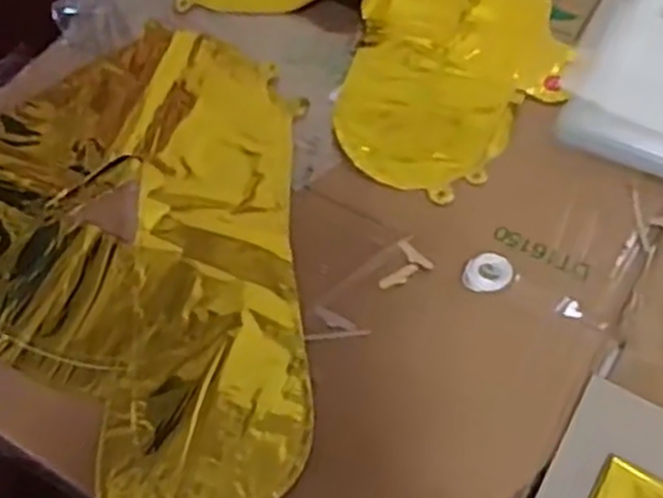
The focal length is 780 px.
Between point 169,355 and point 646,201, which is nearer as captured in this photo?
point 169,355

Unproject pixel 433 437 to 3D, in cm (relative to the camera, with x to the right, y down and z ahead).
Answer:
(5.8, 10.9, 45.6)

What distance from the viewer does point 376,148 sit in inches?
22.19

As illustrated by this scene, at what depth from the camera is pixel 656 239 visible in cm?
53.8

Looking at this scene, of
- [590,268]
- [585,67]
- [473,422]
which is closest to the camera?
[473,422]

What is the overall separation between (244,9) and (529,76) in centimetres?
22.9

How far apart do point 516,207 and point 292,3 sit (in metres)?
0.251

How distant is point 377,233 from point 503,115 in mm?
137

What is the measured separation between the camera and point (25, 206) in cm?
52.8

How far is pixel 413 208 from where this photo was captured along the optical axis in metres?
0.541

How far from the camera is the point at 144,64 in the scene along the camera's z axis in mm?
607

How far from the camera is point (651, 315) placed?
19.98 inches

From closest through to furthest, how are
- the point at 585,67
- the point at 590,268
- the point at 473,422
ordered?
the point at 473,422 < the point at 590,268 < the point at 585,67

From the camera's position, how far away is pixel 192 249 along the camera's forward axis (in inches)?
20.26

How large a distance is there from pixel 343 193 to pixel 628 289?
0.190 meters

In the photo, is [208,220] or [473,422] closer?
[473,422]

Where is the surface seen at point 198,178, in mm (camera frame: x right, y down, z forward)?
(-95, -50, 546)

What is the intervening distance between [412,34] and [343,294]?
23.7 cm

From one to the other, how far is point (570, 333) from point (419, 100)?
0.202m

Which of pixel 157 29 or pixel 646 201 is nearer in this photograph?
pixel 646 201

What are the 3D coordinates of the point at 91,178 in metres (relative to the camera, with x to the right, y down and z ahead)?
(-0.173, -0.051, 0.546)

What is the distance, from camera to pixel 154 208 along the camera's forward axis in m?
0.530

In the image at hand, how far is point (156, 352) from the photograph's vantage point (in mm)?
473
